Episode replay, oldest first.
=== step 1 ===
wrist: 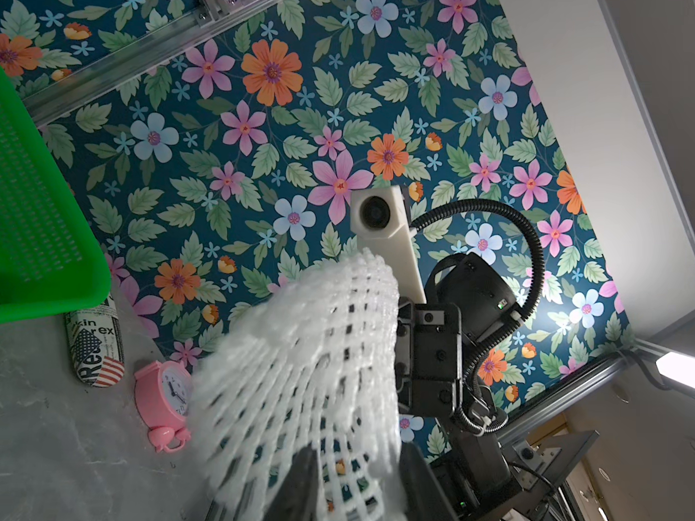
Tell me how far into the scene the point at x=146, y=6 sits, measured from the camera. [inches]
22.5
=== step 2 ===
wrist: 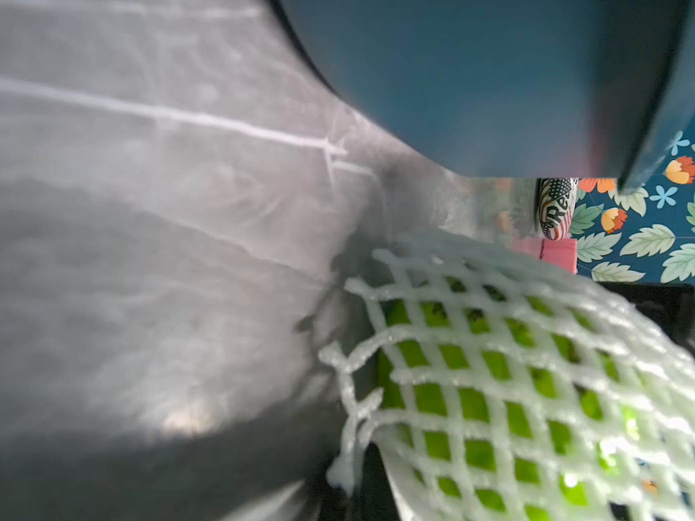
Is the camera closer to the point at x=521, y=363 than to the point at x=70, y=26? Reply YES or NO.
NO
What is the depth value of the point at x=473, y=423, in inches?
3.0
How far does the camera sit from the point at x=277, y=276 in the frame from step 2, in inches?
2.6
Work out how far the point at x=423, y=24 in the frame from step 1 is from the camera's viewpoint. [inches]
26.9
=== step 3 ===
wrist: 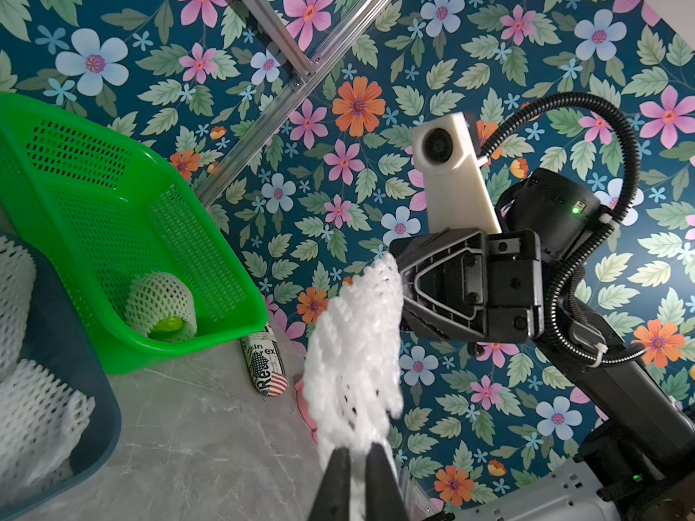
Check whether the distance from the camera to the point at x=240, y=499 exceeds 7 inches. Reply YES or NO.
YES
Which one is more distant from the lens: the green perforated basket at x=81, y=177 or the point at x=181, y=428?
green perforated basket at x=81, y=177
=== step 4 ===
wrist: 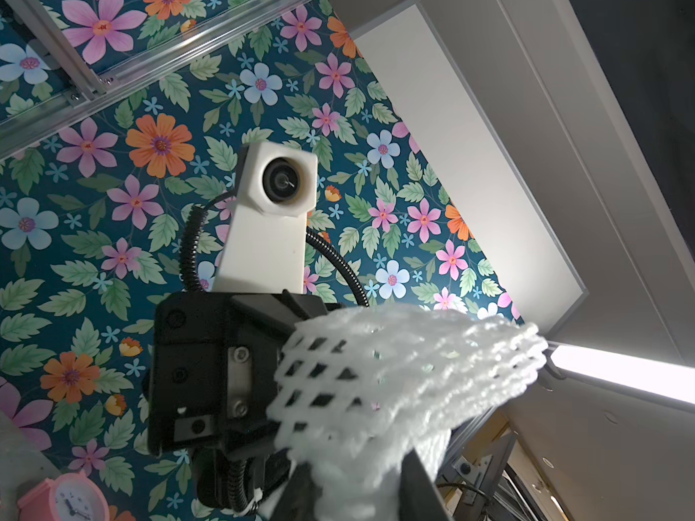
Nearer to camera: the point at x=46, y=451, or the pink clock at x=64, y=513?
pink clock at x=64, y=513
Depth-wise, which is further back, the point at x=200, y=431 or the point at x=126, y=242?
point at x=126, y=242
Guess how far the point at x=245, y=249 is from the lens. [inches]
6.8
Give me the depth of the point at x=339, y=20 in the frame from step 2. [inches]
2.4
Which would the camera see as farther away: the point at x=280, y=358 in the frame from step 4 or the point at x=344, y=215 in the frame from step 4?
point at x=344, y=215 in the frame from step 4
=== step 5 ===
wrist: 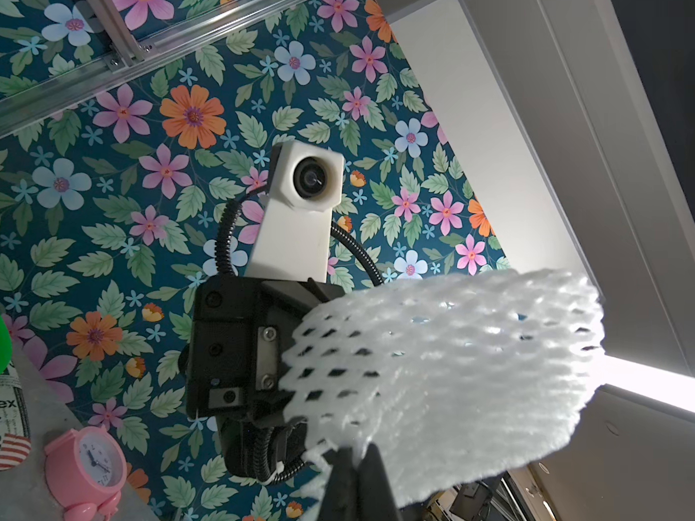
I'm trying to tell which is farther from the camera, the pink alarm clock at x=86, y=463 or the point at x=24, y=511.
pink alarm clock at x=86, y=463
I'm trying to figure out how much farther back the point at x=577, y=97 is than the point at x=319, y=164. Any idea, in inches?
52.9
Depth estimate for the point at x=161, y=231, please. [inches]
26.5
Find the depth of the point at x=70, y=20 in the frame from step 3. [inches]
16.5
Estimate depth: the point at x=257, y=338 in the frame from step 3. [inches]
24.2
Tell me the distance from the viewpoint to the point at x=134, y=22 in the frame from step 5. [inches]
22.9
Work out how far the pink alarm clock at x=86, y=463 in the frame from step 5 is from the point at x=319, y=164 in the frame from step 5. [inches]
23.3
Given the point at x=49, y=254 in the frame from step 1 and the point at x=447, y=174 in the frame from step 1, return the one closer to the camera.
point at x=49, y=254 in the frame from step 1
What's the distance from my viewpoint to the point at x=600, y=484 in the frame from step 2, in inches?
2.8
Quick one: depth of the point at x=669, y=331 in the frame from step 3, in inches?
24.5
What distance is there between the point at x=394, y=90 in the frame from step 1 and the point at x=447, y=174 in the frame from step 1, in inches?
7.7
